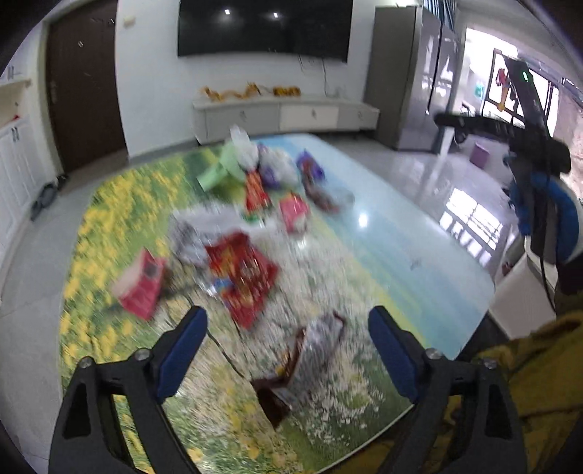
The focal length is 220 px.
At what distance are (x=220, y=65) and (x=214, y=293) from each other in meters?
1.858

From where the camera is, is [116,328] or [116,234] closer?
[116,328]

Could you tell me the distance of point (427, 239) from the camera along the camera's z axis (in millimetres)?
299

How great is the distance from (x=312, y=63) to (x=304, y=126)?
690 mm

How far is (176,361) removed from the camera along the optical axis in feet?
0.235

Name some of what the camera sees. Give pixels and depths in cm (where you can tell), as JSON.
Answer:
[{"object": "smaller red box", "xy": [293, 211], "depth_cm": 27.9}, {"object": "red snack bag", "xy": [242, 271], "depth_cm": 19.6}, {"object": "yellow cloth", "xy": [539, 364]}]

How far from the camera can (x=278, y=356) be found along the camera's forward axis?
17.4 cm

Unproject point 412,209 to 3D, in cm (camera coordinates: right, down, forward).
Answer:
(22.3, -6.5, 35.5)

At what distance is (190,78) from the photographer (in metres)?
1.236

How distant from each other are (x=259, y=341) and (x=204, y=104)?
1.683 meters

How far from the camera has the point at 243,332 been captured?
0.187 m

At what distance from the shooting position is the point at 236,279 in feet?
0.626

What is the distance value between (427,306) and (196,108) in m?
1.663

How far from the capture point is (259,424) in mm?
129

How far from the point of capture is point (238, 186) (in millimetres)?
358

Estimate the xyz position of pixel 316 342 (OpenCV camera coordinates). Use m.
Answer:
(0.020, 0.068, 0.147)

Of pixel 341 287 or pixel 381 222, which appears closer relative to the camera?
pixel 341 287

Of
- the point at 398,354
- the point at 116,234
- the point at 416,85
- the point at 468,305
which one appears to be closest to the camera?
the point at 398,354
